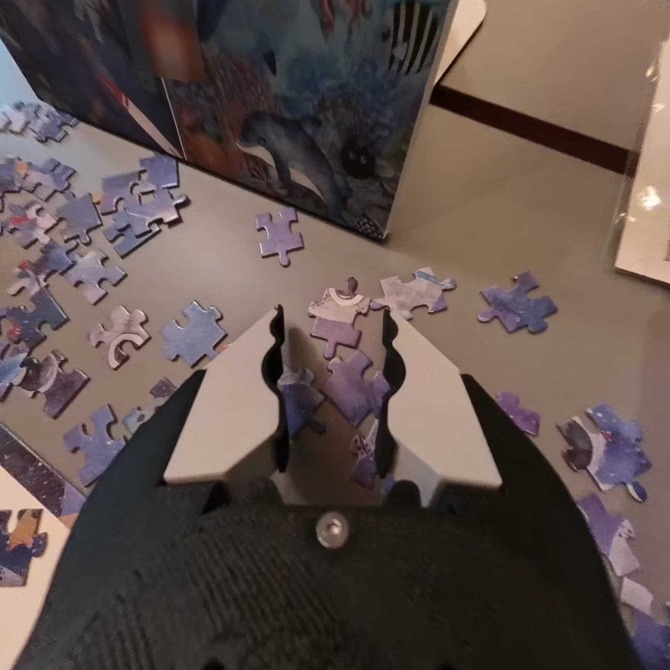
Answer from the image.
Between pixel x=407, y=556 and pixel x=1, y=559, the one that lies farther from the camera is pixel x=1, y=559.
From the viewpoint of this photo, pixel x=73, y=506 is 14.1 cm away.
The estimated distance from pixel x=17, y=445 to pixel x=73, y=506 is 4.9 cm.
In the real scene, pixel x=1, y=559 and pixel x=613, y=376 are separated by 31.4 cm, point to point.
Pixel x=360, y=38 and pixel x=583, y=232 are 15.7 cm apart.
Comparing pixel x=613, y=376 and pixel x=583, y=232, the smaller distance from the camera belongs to pixel x=613, y=376.
